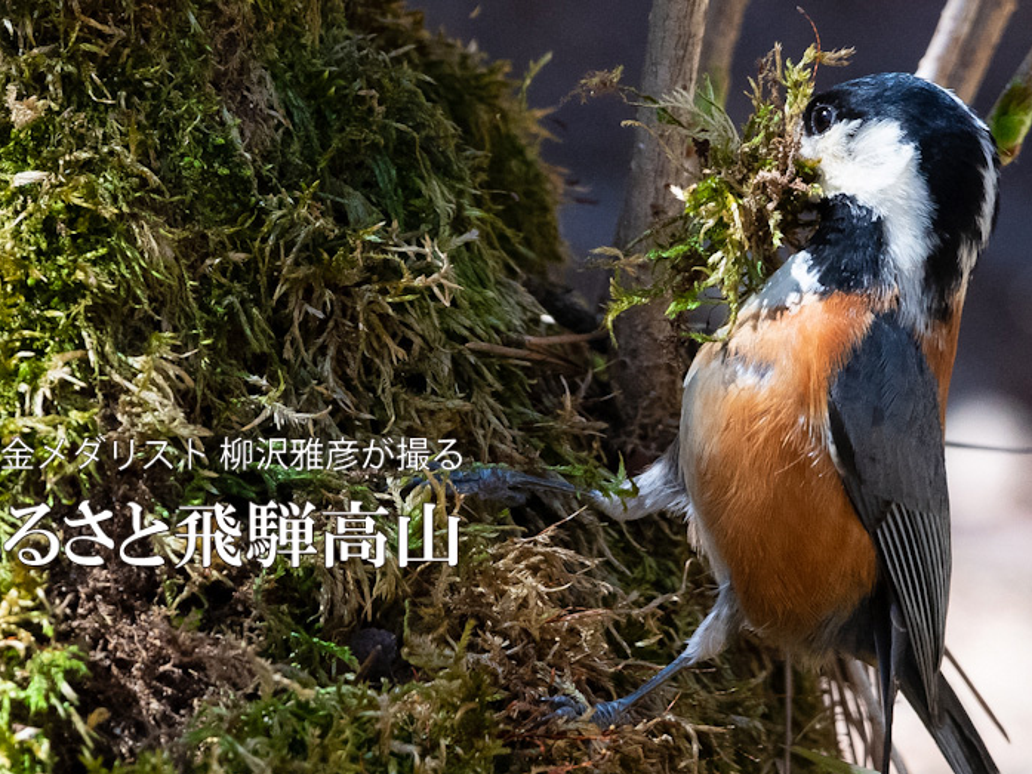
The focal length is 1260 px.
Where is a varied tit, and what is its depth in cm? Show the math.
Pixel: (847, 418)
Edge pixels: (883, 767), (889, 74)
Size in the image = sqrt((889 - 883)^2 + (767 - 74)^2) = 693 px
Actual size: about 10.6 cm
Depth = focal length * actual size / size in the image = 1260 * 10.6 / 693 = 19.3 cm
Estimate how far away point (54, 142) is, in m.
0.175
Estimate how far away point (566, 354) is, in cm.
21.6
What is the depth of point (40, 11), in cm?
17.6
